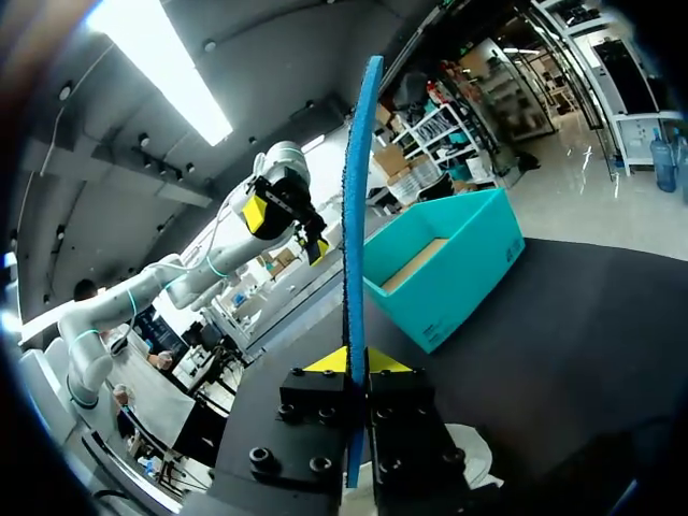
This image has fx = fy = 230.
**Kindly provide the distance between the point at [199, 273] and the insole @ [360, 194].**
From the point at [199, 273] to the insole @ [360, 194] it is 0.64 m.

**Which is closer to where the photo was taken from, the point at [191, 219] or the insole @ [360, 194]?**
In the depth comparison of the point at [191, 219] and the insole @ [360, 194], the closer one is the insole @ [360, 194].

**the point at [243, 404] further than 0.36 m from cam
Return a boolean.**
True

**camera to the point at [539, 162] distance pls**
The camera is separated from the point at [539, 162] by 2.30 m.

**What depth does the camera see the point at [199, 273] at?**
The camera depth at the point at [199, 273] is 0.53 m.

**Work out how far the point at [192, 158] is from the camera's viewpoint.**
The point at [192, 158] is at a depth of 2.79 m.

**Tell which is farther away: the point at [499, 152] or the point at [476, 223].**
Between the point at [499, 152] and the point at [476, 223], the more distant from the lens is the point at [499, 152].

